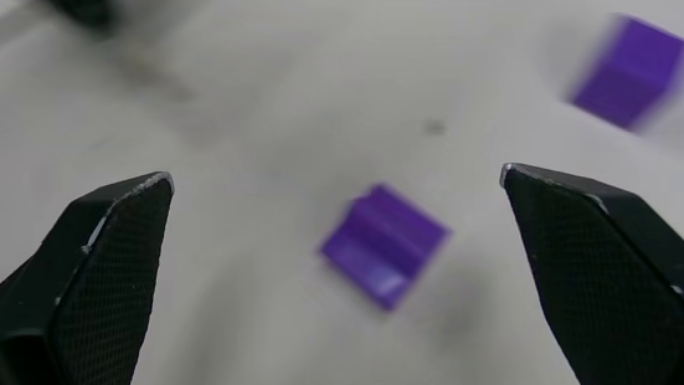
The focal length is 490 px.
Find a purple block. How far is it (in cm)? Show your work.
Position in the image: (384, 244)
Edges: (354, 282), (411, 205)
Apparent size = √((411 − 354)² + (282 − 205)²) = 96 px
Actual size ≈ 3.2 cm
Depth = focal length × actual size ÷ apparent size = 490 × 3.2 ÷ 96 = 16.3 cm
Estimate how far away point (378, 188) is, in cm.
16.8
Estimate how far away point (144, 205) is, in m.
0.087
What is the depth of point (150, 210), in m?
0.091
